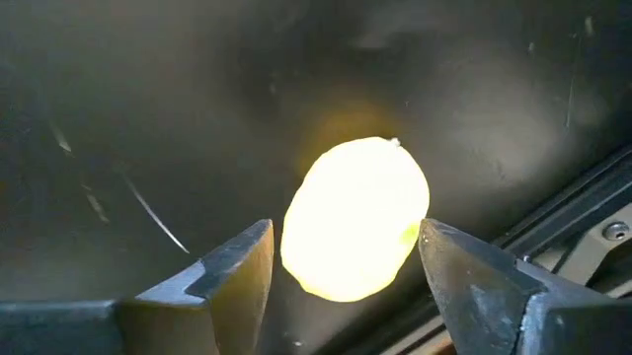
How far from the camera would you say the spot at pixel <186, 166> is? The depth is 14.7 cm.
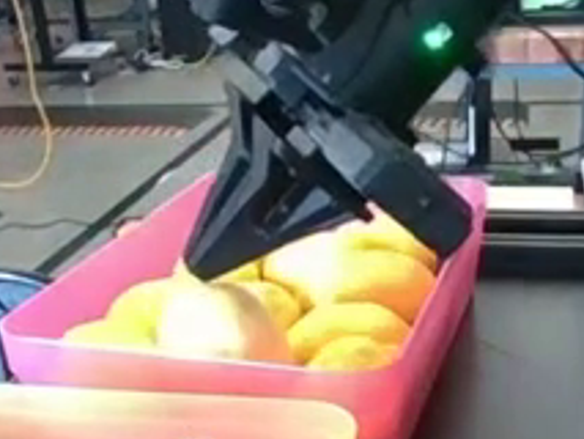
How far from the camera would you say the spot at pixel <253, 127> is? The depth is 35.6 cm.
